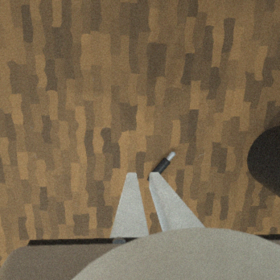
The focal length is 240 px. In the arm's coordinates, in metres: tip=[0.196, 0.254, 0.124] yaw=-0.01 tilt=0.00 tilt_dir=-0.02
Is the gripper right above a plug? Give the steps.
Plug: pixel (163, 163)
Going straight down, the gripper lands at: (133, 146)
Gap right in the picture ≈ 0.029 m
Gap up in the picture ≈ -0.016 m
Picture right, in the arm's axes = (cos(yaw), sin(yaw)) = (cos(-0.01), sin(-0.01)) = (1.000, -0.010)
Picture up, in the arm's axes = (-sin(yaw), cos(yaw)) = (0.010, 1.000)
Move = gap right * picture right + gap up * picture up = 0.029 * (1.000, -0.010) + (-0.016) * (0.010, 1.000) = (0.029, -0.016) m
Goal = tip + move = (0.196, 0.254) + (0.029, -0.016) = (0.225, 0.238) m
Length of the move = sqrt(0.029^2 + (-0.016)^2) = 0.033 m
Lined up (within 0.02 m)? 0.033 >= 0.02, so no
